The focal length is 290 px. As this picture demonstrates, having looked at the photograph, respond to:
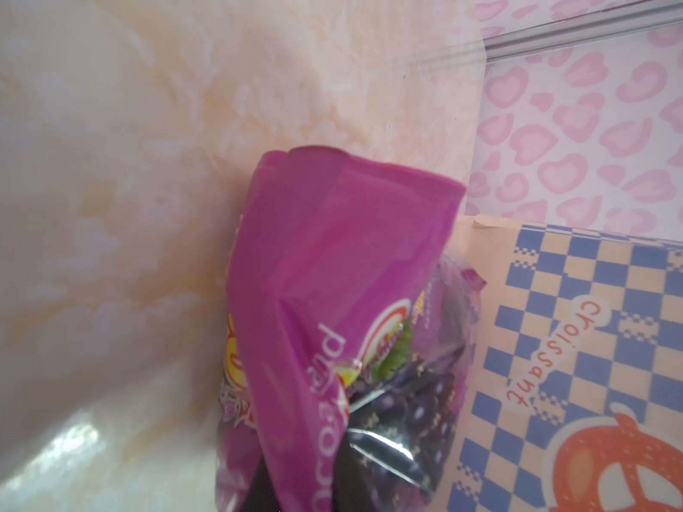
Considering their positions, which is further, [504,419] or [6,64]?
[504,419]

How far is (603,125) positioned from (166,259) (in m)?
0.754

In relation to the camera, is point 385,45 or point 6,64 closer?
point 6,64

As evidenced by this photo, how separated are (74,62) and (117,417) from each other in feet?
0.314

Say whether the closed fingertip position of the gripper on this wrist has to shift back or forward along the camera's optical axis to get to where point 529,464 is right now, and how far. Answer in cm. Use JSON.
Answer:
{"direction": "forward", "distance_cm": 5.2}

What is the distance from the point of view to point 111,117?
71mm

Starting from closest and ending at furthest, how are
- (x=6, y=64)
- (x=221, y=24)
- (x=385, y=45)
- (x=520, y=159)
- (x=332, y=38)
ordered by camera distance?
1. (x=6, y=64)
2. (x=221, y=24)
3. (x=332, y=38)
4. (x=385, y=45)
5. (x=520, y=159)

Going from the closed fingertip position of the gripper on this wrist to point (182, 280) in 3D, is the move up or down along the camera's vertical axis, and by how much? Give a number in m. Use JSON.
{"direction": "up", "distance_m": 0.043}

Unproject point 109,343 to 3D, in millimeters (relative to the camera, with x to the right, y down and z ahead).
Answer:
(-70, 25, 78)

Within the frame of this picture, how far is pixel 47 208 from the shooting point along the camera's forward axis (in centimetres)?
6.2

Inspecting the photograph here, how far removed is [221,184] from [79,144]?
45mm

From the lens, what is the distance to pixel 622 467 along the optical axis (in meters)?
0.132

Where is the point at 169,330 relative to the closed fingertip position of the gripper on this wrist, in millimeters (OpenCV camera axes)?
(-48, -26, 2)

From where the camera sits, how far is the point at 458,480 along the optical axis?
15.4 cm

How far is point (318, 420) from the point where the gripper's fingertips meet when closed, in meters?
0.034

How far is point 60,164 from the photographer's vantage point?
0.207 feet

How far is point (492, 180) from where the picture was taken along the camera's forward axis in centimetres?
67.4

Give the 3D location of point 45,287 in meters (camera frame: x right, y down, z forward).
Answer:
(-0.075, 0.007, 0.064)

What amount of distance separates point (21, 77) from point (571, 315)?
22.1cm

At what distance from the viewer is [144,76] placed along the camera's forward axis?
0.077 metres

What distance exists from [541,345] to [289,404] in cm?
14.7

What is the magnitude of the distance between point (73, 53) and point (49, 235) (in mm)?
43

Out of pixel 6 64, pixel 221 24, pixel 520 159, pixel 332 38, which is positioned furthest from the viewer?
pixel 520 159

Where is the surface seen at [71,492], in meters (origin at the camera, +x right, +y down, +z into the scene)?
(-0.080, 0.065, 0.074)

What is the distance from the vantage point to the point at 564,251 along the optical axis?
169 mm

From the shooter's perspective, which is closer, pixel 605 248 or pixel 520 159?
pixel 605 248

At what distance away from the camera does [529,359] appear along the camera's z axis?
160 millimetres
